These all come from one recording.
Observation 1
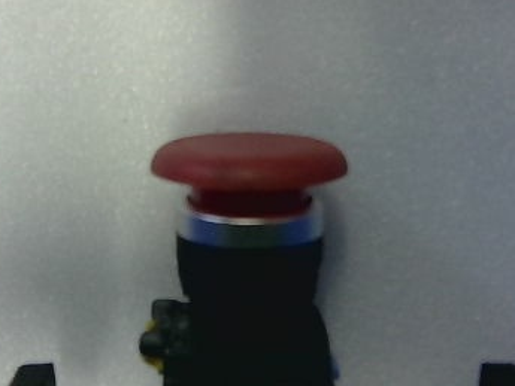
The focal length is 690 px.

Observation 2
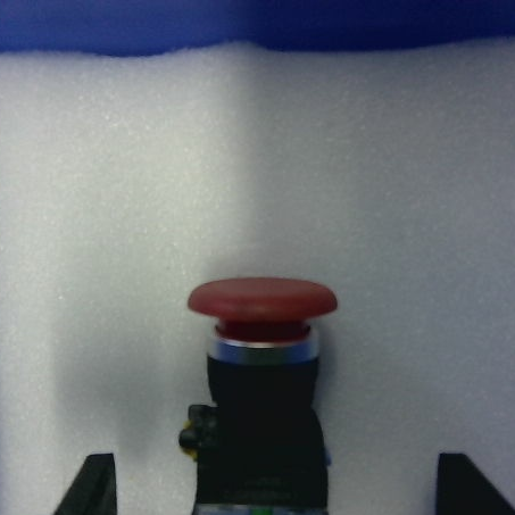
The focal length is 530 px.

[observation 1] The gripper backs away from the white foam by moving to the left.
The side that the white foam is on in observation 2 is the right.
